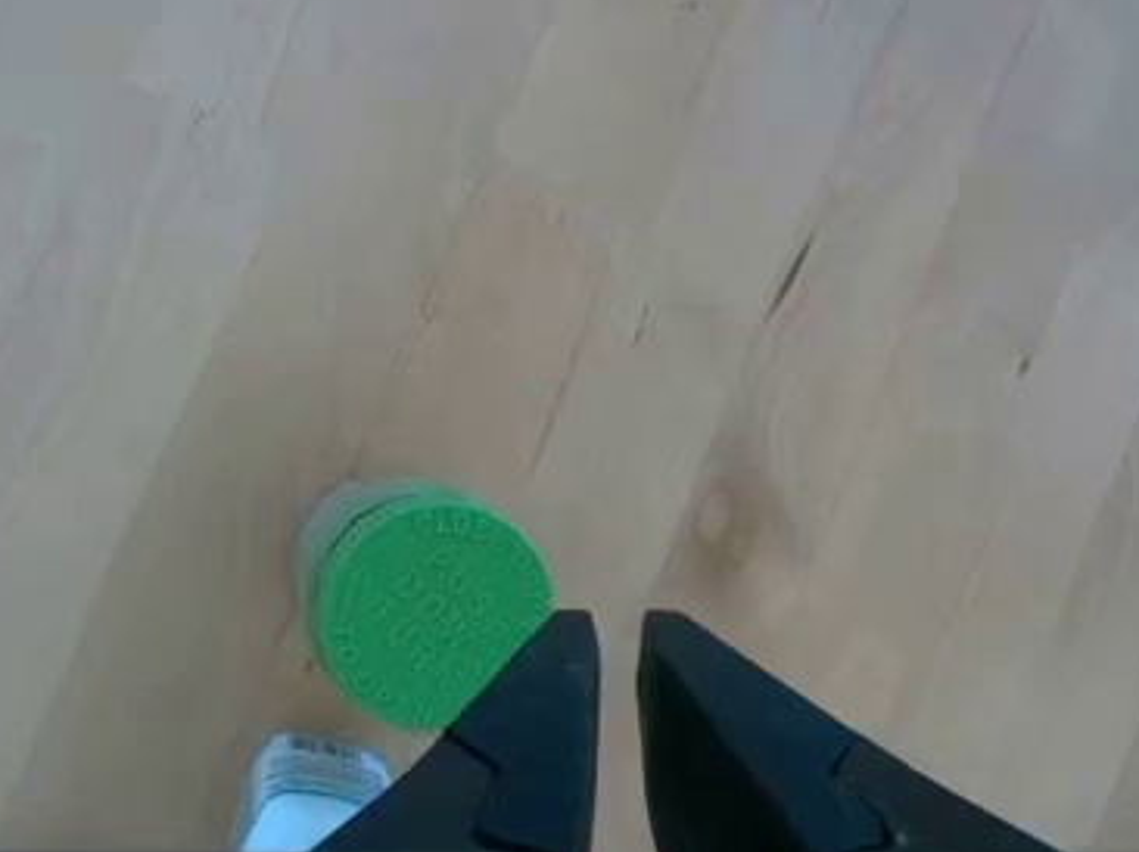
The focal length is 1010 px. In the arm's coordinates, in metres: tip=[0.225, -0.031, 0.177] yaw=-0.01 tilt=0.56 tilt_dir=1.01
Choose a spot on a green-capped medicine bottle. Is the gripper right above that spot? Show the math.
Green-capped medicine bottle: pixel (434, 607)
Going straight down, the gripper lands at: (438, 651)
Error right in the picture: about -0.001 m
Error up in the picture: about 0.008 m
Picture right, in the arm's axes = (cos(yaw), sin(yaw)) = (cos(-0.01), sin(-0.01)) = (1.000, -0.010)
Picture up, in the arm's axes = (-sin(yaw), cos(yaw)) = (0.010, 1.000)
Move = error right * picture right + error up * picture up = -0.001 * (1.000, -0.010) + 0.008 * (0.010, 1.000) = (-0.001, 0.008) m
New position = tip + move = (0.225, -0.031) + (-0.001, 0.008) = (0.224, -0.023) m
Length of the move = sqrt((-0.001)^2 + 0.008^2) = 0.008 m
Lined up (within 0.02 m)? 0.008 < 0.02, so yes
